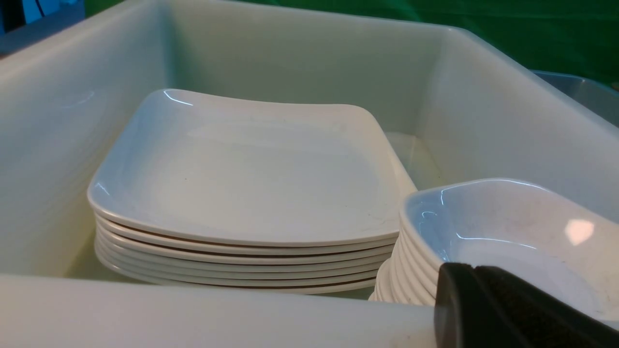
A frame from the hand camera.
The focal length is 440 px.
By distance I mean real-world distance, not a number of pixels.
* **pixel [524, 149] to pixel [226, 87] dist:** 36.0 centimetres
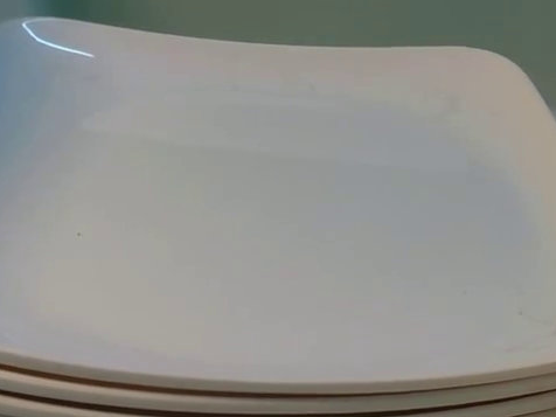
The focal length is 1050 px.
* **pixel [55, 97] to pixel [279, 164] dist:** 9.2 centimetres
